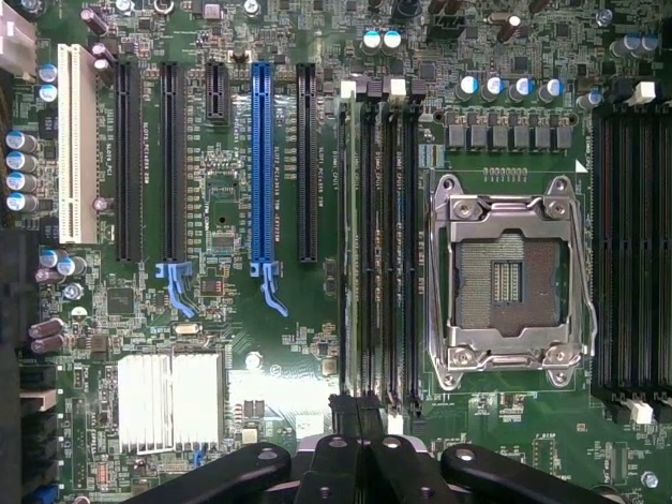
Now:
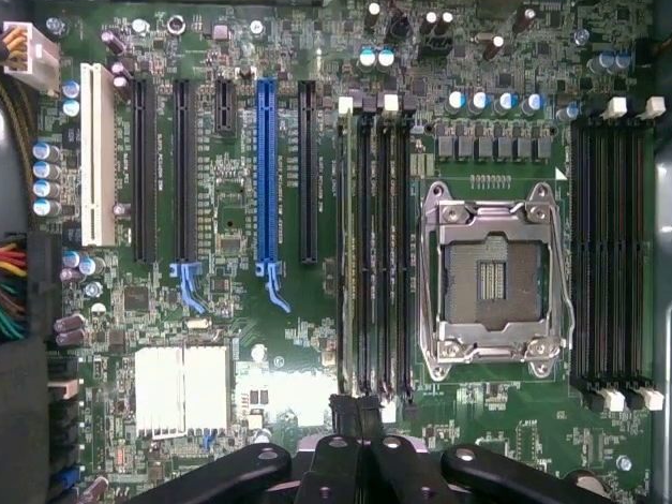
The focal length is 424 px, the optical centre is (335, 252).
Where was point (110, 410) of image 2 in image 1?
[92, 423]
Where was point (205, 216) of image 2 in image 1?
[195, 211]
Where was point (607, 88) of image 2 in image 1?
[631, 73]
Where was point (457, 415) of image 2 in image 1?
[468, 428]
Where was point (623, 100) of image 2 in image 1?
[651, 84]
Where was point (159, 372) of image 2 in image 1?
[144, 382]
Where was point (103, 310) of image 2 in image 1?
[84, 314]
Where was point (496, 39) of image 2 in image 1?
[512, 18]
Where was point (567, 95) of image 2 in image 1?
[588, 81]
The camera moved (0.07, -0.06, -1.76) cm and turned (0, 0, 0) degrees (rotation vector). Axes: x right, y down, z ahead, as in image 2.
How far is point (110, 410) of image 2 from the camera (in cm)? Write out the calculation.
Match in image 1: (92, 423)
Lens distortion: small
Without the rotation = (92, 423) rotated by (0, 0, 0) degrees = (92, 423)
Disparity in x = 92 - 110 = -18 px
Pixels from centre = 92 - 335 = -243 px
Depth = (focal length * move right - pixels from centre * move ahead) / disparity = (424 * 0.07 - (-243) * (-1.76)) / (-18) = (29.68 - 427.68) / (-18) = -398 / (-18) = 22.1 cm
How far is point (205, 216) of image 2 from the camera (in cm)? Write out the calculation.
Match in image 1: (195, 211)
Lens distortion: small
Without the rotation = (195, 211) rotated by (0, 0, 0) degrees = (195, 211)
Disparity in x = 195 - 205 = -10 px
Pixels from centre = 195 - 335 = -140 px
Depth = (focal length * move right - pixels from centre * move ahead) / disparity = (424 * 0.07 - (-140) * (-1.76)) / (-10) = (29.68 - 246.4) / (-10) = -216.72 / (-10) = 21.7 cm
